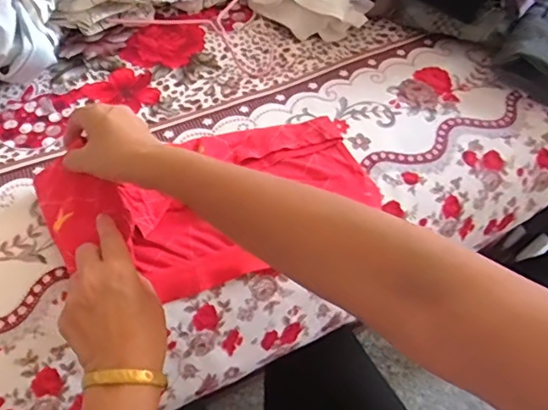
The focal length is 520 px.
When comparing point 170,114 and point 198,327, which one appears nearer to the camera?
point 198,327

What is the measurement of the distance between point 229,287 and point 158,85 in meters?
0.28

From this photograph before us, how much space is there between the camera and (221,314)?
478mm

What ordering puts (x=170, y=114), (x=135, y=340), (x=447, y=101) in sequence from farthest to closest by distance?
(x=447, y=101)
(x=170, y=114)
(x=135, y=340)

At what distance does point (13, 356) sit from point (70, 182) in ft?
0.52

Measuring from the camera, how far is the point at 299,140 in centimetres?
57.6

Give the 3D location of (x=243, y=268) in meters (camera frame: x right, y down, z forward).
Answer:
(-0.032, 0.057, 0.480)

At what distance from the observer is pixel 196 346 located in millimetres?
470

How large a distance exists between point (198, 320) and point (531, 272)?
2.316 feet

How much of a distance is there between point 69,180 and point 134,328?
175 millimetres

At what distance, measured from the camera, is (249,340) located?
19.54 inches

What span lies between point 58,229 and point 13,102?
209mm

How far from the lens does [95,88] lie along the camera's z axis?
58.9 centimetres

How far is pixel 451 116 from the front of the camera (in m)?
0.65

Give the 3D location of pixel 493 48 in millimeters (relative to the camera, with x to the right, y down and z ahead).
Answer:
(274, -203, 726)

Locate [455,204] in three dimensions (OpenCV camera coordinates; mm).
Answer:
(184, -1, 591)

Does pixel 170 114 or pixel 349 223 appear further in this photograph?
pixel 170 114

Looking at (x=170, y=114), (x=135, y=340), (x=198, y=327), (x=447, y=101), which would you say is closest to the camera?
(x=135, y=340)

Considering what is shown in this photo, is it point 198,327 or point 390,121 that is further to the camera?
point 390,121

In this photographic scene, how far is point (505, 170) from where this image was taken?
624 mm

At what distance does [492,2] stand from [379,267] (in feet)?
1.60

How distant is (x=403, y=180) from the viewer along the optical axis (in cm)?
58.0

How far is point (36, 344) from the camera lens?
41.1cm
